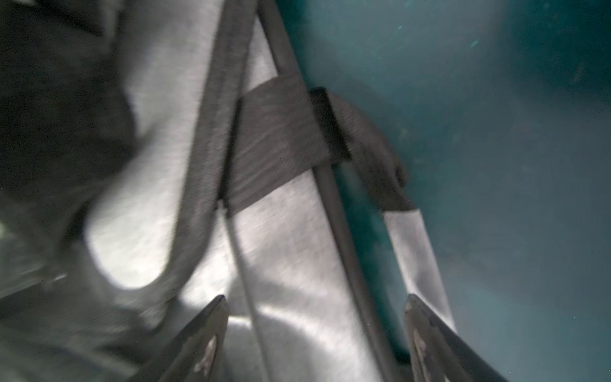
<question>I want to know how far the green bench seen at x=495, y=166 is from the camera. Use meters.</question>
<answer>about 0.10 m</answer>
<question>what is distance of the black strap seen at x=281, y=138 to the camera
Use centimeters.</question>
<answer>about 8 cm</answer>
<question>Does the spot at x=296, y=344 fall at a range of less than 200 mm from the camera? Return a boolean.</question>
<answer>true</answer>
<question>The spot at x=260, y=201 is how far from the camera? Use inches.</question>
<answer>about 4 in</answer>
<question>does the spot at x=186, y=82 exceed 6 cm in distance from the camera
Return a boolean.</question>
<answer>true</answer>
